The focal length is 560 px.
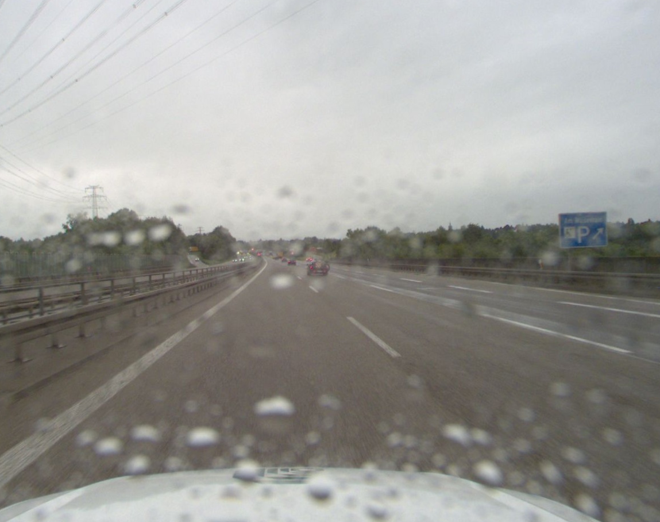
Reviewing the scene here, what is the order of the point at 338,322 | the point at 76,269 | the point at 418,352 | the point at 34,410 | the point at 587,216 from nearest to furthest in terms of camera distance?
the point at 34,410 → the point at 418,352 → the point at 338,322 → the point at 587,216 → the point at 76,269

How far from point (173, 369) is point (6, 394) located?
2.39 m

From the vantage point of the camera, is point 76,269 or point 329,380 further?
point 76,269

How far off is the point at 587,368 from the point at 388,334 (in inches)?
173

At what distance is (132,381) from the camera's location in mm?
7152

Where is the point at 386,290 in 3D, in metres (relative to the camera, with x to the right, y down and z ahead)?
(2.70, 1.46, 29.00)

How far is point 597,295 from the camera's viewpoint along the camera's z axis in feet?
75.2

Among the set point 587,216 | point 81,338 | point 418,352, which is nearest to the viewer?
point 418,352

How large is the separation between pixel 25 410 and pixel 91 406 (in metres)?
0.69

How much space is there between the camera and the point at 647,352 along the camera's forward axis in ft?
30.7

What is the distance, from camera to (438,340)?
1085 cm

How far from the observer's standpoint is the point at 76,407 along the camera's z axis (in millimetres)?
5767

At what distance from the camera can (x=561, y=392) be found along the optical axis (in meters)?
6.70

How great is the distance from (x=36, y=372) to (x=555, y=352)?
26.0 ft

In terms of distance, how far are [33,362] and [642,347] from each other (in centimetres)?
982

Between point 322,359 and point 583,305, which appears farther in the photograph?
point 583,305

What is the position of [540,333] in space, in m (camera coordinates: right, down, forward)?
(4.21, 1.45, 11.98)

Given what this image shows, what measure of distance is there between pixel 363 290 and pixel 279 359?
803 inches

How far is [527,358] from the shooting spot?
8.86 metres

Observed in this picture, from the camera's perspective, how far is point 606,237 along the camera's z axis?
29763mm

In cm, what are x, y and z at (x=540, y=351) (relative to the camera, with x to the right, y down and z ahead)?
(336, 146, 955)

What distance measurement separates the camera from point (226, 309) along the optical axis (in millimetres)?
18552

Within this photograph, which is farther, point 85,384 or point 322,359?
point 322,359
